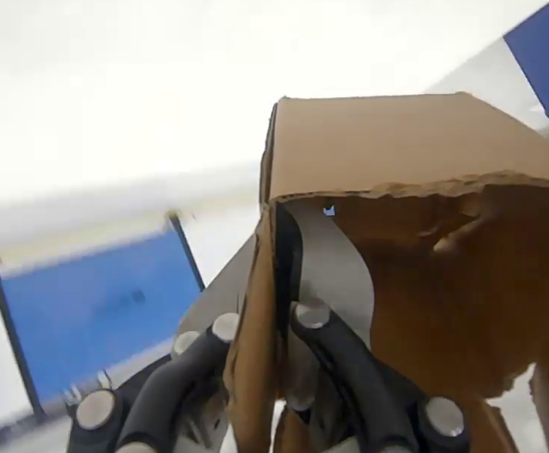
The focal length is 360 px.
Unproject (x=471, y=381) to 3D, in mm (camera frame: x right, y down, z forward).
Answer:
(92, 71, 166)

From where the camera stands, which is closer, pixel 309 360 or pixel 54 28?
pixel 309 360

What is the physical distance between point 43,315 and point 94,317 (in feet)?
1.20

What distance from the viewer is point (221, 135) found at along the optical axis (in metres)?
0.55

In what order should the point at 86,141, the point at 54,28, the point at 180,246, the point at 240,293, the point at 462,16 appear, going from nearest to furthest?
the point at 240,293 → the point at 54,28 → the point at 86,141 → the point at 462,16 → the point at 180,246

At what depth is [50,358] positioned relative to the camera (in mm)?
2517

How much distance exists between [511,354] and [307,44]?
372 millimetres

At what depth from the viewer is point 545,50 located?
1075mm

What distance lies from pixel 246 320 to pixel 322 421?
0.097ft

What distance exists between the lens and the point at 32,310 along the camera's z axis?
2.57m

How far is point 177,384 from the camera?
0.07m

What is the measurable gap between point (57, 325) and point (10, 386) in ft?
1.61

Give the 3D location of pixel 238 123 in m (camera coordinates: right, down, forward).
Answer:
(-0.046, -0.153, 0.537)

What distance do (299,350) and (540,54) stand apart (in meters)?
1.39

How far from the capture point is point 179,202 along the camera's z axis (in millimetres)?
3395

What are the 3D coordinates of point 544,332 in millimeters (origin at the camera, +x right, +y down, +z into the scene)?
(101, 39, 134)

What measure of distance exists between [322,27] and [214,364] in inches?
15.84

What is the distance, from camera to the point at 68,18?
24.6cm

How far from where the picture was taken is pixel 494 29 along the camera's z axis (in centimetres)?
58.6

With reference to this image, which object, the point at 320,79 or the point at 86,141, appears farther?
the point at 320,79

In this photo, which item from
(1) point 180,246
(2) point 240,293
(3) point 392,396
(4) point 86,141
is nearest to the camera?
(3) point 392,396

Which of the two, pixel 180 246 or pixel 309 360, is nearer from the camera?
pixel 309 360

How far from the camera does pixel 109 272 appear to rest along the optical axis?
300.2 centimetres
